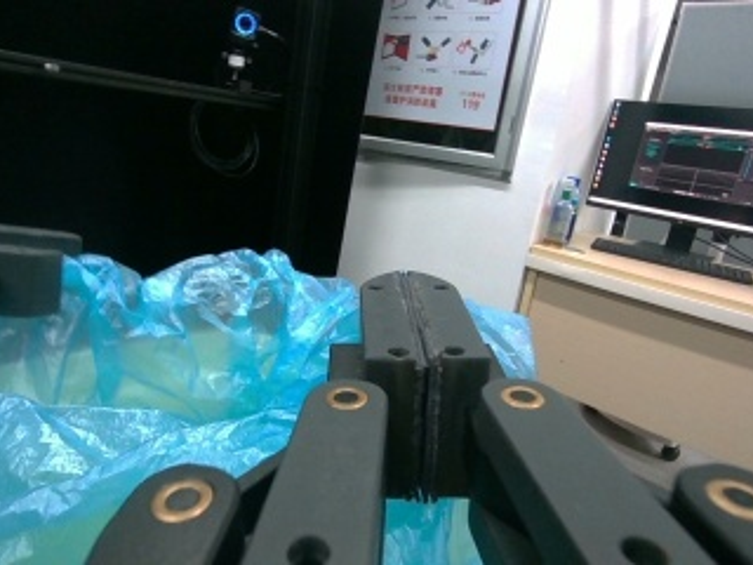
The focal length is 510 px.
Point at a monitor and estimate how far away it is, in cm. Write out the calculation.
Position in the image: (721, 170)
Edge pixels: (716, 232), (724, 109)
Span in pixels = sqrt((724 - 716)^2 + (232 - 109)^2) = 123 px
Real span ≈ 35.6 cm
Distance from the camera = focal length * real span / span in pixels = 510 * 35.6 / 123 = 147.6 cm
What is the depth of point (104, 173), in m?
1.321
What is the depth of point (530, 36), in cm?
139.3
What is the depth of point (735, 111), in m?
1.465
